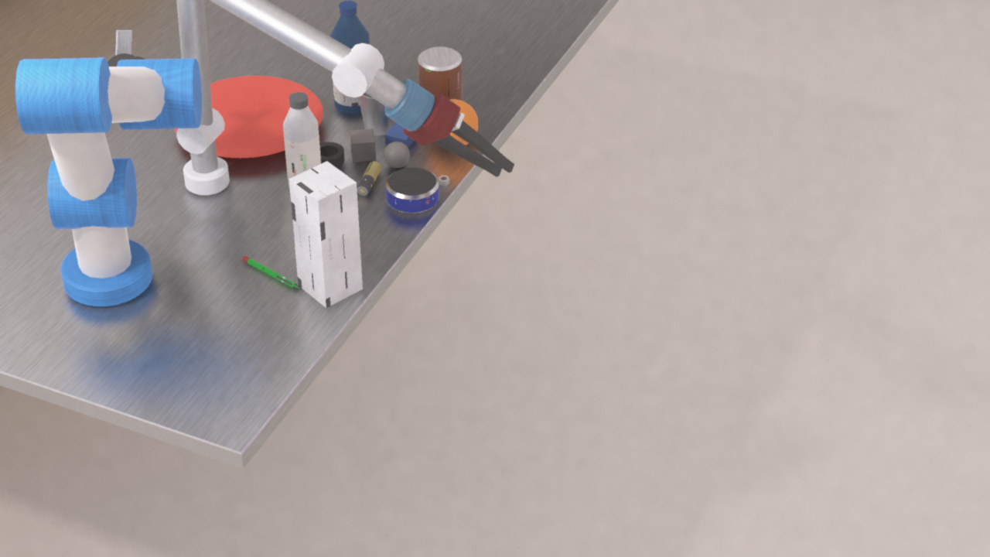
**Could you estimate how far the ball at [396, 155] is from the camera, in m? Number only.**
2.81

**Is the cube at [363, 145] more distant from the camera than 6.5 m?**
no

**Pick the farther one: the point at [313, 254] or the point at [466, 196].**
point at [466, 196]

**Compute the depth of the can at [441, 72] in camera coordinates. Use m. Number only.**
2.88

**How far from the can at [441, 72] is the cube at [363, 145], in m? Number only.**
0.18

**What's the camera's distance to the point at [221, 124], in m? Number only.**
2.74

**From this vantage point, how far off is the point at [87, 231], in m? Number only.**
2.50

